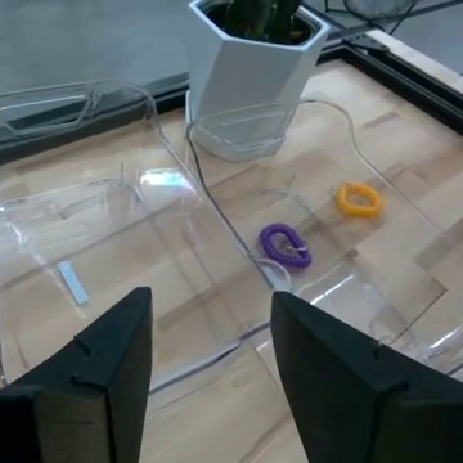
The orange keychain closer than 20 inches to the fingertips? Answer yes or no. Yes
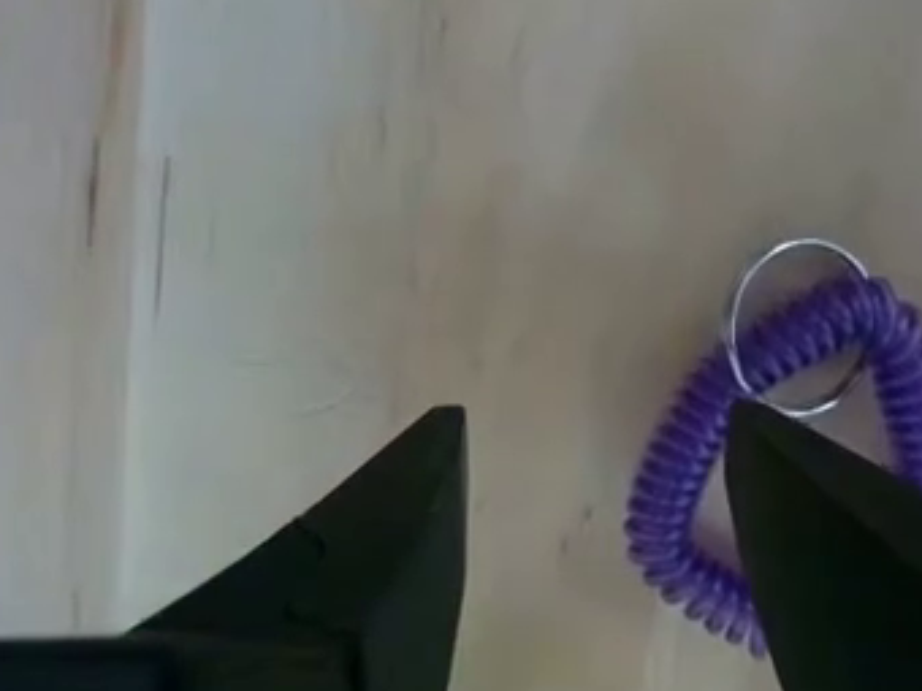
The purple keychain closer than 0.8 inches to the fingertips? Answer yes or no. No
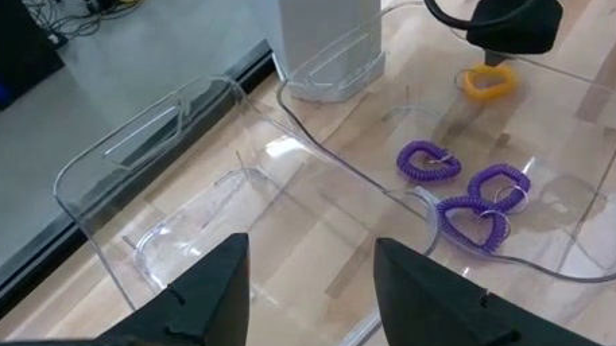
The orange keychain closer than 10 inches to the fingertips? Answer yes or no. No
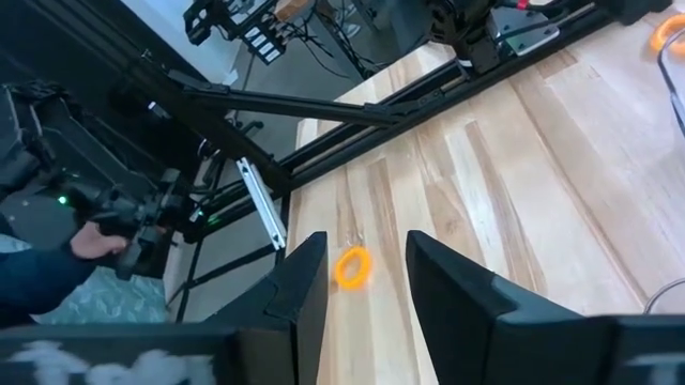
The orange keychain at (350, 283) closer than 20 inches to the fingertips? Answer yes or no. Yes
